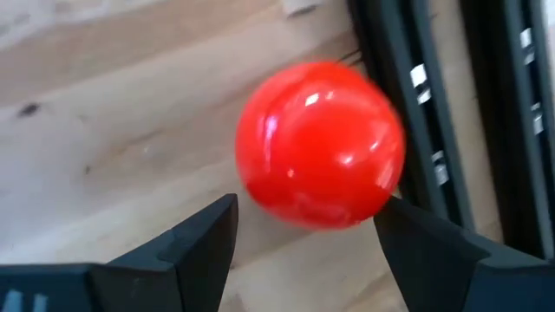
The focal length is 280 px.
- I need the offset from my fingertips to the glossy red ball at pixel (320, 143) along my own left/right, up/down and forward/back axes.
- 0.0 in to the right; 1.2 in up; 0.7 in back.
